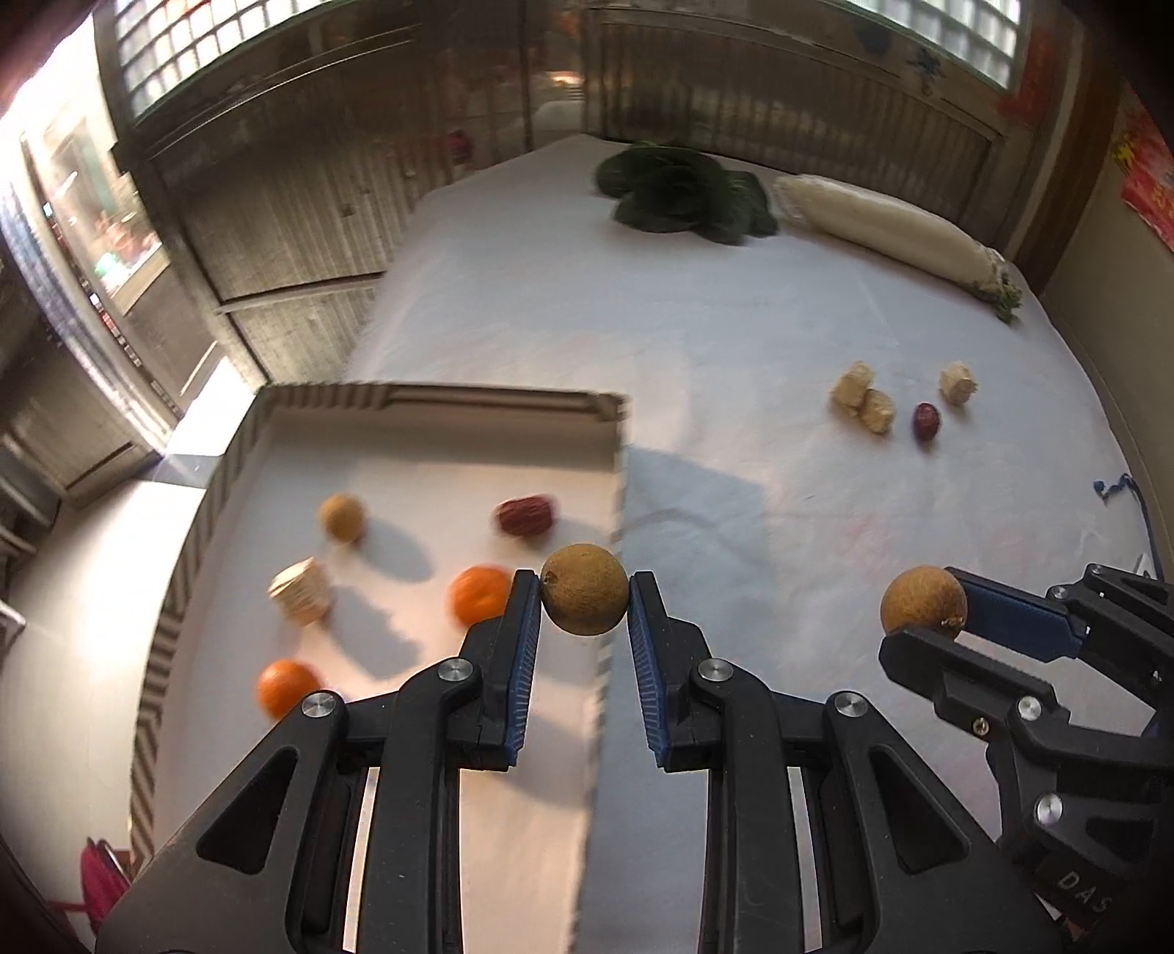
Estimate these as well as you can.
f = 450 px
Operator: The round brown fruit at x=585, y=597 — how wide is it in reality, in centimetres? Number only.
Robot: 2.3
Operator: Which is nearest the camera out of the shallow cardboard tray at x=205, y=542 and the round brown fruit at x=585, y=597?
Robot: round brown fruit
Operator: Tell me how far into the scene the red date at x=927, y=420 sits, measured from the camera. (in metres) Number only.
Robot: 0.233
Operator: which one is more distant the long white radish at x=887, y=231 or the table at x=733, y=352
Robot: long white radish
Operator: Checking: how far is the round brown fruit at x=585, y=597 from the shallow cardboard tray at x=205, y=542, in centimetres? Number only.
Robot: 22.3
